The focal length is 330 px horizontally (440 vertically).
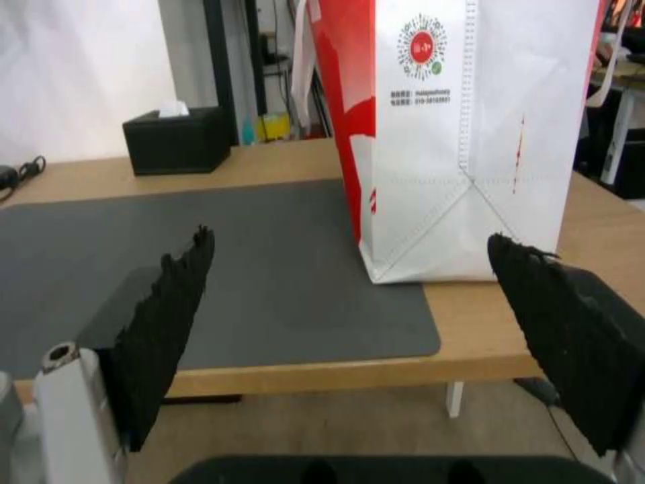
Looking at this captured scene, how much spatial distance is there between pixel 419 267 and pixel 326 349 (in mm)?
132

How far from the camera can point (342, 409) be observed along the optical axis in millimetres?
1248

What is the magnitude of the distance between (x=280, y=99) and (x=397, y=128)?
1.788 m

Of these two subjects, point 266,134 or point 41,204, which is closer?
point 41,204

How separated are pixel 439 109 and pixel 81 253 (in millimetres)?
549

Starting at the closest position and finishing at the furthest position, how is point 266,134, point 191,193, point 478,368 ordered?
point 478,368
point 191,193
point 266,134

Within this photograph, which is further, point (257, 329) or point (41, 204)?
point (41, 204)

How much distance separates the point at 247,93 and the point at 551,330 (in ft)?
4.693

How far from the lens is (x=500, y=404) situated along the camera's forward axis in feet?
4.053

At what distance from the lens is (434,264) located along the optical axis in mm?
382

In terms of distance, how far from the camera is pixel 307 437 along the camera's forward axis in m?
1.169

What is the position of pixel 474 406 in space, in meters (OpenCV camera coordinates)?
(0.567, 0.463, 1.236)

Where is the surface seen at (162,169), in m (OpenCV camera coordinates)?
(-0.381, -0.132, 0.761)

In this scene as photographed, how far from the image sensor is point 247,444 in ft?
3.806

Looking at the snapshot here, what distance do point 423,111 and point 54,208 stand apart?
0.736m

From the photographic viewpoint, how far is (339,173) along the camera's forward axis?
687 mm

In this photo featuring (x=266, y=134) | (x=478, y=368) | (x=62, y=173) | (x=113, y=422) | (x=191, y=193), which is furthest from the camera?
(x=266, y=134)

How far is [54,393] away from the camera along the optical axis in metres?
0.063

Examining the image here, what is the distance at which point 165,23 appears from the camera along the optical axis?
0.838 meters

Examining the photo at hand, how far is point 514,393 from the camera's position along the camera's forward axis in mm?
1263

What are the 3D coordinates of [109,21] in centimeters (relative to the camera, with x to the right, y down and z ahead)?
(-55.1, -42.8, 82.5)

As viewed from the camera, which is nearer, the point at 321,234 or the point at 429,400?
the point at 321,234

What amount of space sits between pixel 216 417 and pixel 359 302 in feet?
3.476
